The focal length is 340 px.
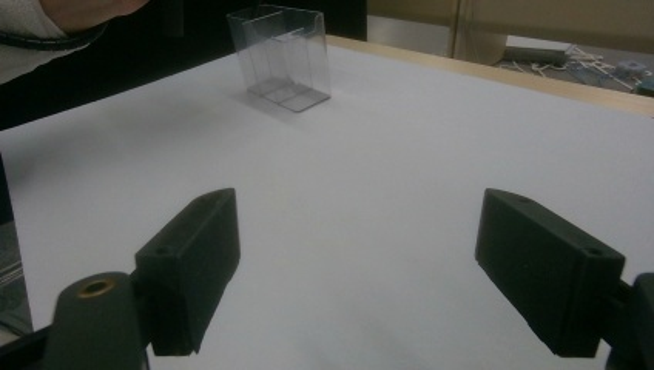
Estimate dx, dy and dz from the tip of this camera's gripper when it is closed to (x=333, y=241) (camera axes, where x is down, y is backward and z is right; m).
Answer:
(0.035, -0.133, -0.003)

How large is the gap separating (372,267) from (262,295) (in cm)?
7.4

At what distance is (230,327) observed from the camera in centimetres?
20.1

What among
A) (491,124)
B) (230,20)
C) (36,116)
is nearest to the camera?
(491,124)

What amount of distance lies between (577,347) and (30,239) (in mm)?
371

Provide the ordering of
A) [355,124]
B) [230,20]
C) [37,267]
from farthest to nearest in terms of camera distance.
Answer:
[230,20], [355,124], [37,267]

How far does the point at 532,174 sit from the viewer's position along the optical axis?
0.270 m

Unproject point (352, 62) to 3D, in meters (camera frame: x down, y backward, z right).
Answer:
(-0.194, -0.531, 0.041)

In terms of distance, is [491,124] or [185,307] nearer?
[185,307]

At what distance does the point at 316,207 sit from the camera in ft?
0.909

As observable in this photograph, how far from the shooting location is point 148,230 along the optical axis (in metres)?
0.277

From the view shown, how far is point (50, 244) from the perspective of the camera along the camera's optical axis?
0.904 feet

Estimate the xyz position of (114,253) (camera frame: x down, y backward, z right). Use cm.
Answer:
(5.4, -26.0, -16.5)

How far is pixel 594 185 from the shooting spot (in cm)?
25.0

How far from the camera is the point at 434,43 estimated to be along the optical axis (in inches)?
89.73

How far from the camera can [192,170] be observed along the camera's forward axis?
34.1 cm

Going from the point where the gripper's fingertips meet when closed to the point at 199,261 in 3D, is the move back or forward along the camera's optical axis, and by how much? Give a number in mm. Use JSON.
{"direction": "back", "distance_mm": 42}

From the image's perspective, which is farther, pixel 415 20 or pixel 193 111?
pixel 415 20

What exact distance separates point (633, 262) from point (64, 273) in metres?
0.383

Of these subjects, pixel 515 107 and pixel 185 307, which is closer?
pixel 185 307

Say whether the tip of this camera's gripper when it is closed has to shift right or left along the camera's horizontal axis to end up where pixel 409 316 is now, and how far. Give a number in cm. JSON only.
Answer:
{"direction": "right", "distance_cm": 3.9}

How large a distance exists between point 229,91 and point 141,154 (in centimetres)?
16.6

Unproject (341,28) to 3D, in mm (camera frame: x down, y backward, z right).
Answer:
(-417, -892, 40)

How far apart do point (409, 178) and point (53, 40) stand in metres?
0.381

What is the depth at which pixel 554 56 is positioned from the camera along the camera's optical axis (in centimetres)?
200.9

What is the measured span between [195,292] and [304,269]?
0.165 meters

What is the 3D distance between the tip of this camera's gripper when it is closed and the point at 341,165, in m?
0.208
